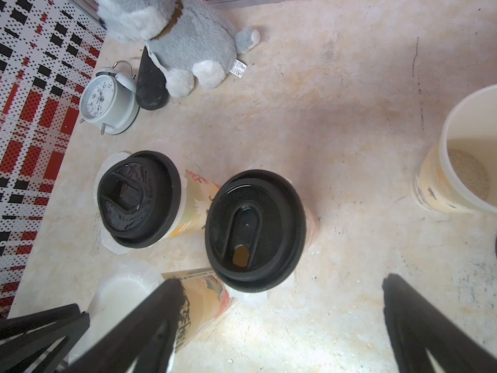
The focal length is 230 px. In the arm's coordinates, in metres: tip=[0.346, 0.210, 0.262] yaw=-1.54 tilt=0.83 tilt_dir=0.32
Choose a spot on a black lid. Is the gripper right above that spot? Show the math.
Black lid: at (256, 223)
Spot straight below the gripper: (333, 263)
Error right in the picture ≈ -0.040 m
Error up in the picture ≈ 0.034 m
Picture right, in the arm's axes = (cos(yaw), sin(yaw)) = (cos(-1.54), sin(-1.54)) = (0.031, -1.000)
Picture up, in the arm's axes = (-sin(yaw), cos(yaw)) = (1.000, 0.031)
Move = error right * picture right + error up * picture up = -0.040 * (0.031, -1.000) + 0.034 * (1.000, 0.031) = (0.033, 0.041) m
New position = tip + move = (0.346, 0.210) + (0.033, 0.041) = (0.379, 0.251) m
Length of the move = sqrt(0.033^2 + 0.041^2) = 0.053 m
Lined up (within 0.02 m)? 0.053 >= 0.02, so no
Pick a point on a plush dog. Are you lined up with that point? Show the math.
Plush dog: at (193, 41)
Spot straight below the gripper: (333, 263)
Error right in the picture ≈ -0.198 m
Error up in the picture ≈ 0.322 m
Picture right, in the arm's axes = (cos(yaw), sin(yaw)) = (cos(-1.54), sin(-1.54)) = (0.031, -1.000)
Picture up, in the arm's axes = (-sin(yaw), cos(yaw)) = (1.000, 0.031)
Move = error right * picture right + error up * picture up = -0.198 * (0.031, -1.000) + 0.322 * (1.000, 0.031) = (0.316, 0.208) m
New position = tip + move = (0.346, 0.210) + (0.316, 0.208) = (0.662, 0.418) m
Length of the move = sqrt(0.316^2 + 0.208^2) = 0.378 m
Lined up (within 0.02 m)? 0.378 >= 0.02, so no
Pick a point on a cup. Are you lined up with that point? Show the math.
Cup: at (207, 303)
Spot straight below the gripper: (333, 263)
Error right in the picture ≈ -0.138 m
Error up in the picture ≈ -0.041 m
Picture right, in the arm's axes = (cos(yaw), sin(yaw)) = (cos(-1.54), sin(-1.54)) = (0.031, -1.000)
Picture up, in the arm's axes = (-sin(yaw), cos(yaw)) = (1.000, 0.031)
Move = error right * picture right + error up * picture up = -0.138 * (0.031, -1.000) + (-0.041) * (1.000, 0.031) = (-0.045, 0.137) m
New position = tip + move = (0.346, 0.210) + (-0.045, 0.137) = (0.301, 0.347) m
Length of the move = sqrt((-0.045)^2 + 0.137^2) = 0.144 m
Lined up (within 0.02 m)? 0.144 >= 0.02, so no
